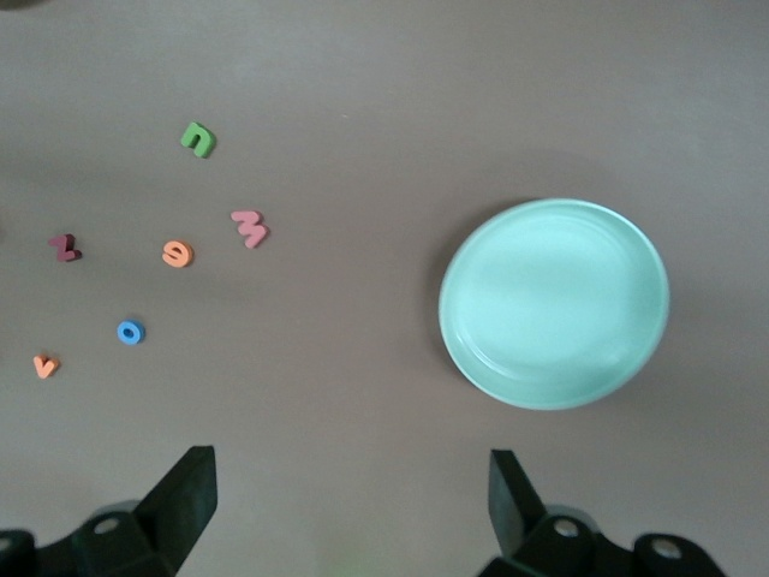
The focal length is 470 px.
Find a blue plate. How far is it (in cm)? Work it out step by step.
Location: (556, 293)
Edge pixels: (439, 304), (668, 304)
Apparent size = 668 − 439 = 229 px
Real size ≈ 19.9 cm
Distance from the camera = focal length × real size ÷ apparent size = 470 × 19.9 ÷ 229 = 40.8 cm
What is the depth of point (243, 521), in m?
0.550
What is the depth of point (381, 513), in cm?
52.9
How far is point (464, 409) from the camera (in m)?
0.480
